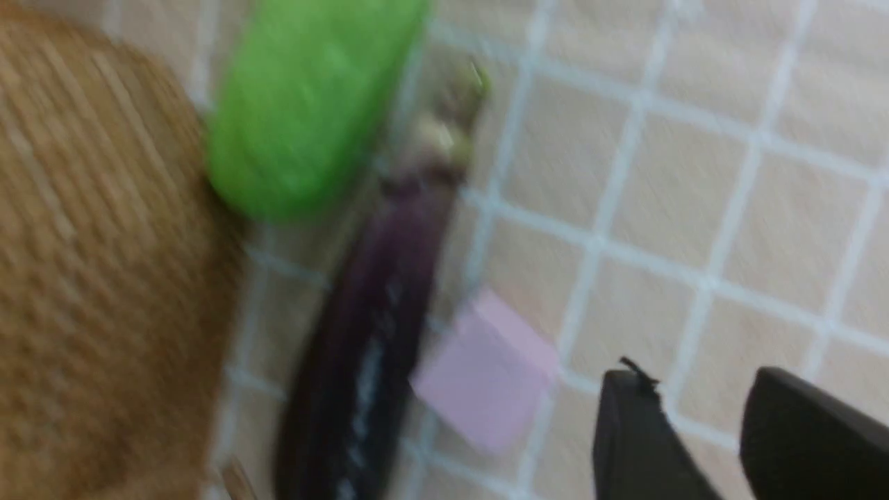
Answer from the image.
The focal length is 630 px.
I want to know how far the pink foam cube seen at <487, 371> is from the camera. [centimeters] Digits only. 19.7
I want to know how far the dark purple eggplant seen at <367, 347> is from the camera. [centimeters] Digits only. 19.6
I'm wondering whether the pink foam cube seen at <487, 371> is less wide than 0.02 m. No.
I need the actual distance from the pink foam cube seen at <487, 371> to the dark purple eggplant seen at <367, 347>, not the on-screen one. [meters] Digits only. 0.038
